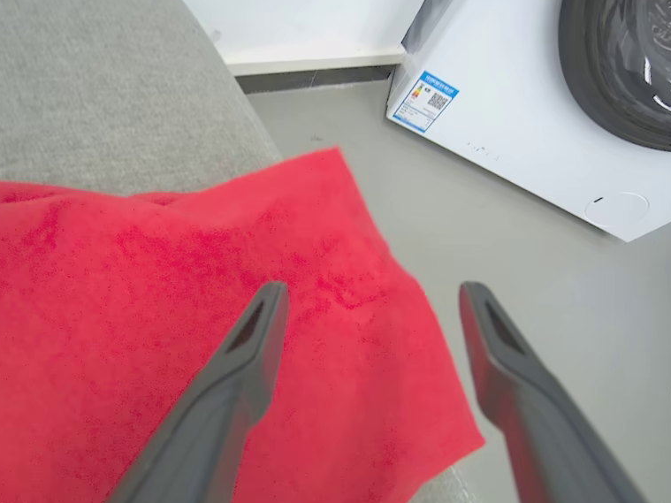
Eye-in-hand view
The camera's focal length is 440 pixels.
viewer distance to pixel (x=20, y=73) ... 19.2 centimetres
viewer distance to pixel (x=60, y=164) ... 17.8 centimetres
viewer distance to pixel (x=156, y=161) ... 20.0 centimetres
viewer distance to pixel (x=200, y=103) ... 23.2 centimetres
